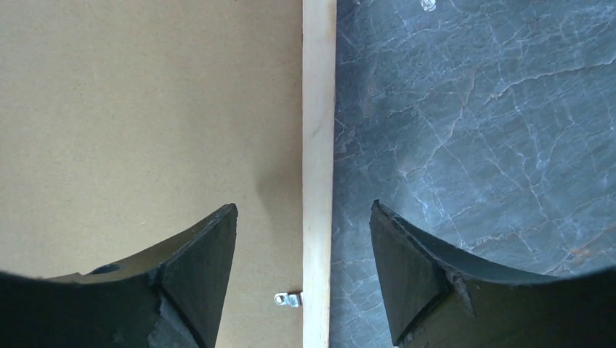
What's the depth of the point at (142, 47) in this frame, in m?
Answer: around 0.171 meters
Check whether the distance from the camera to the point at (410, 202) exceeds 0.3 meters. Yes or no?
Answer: no
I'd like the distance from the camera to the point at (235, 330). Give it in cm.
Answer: around 20.5 centimeters
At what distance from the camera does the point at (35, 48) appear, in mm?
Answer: around 177 millimeters
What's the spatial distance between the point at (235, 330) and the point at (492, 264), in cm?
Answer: around 17.7 centimeters
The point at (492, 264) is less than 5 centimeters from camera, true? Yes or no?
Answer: no
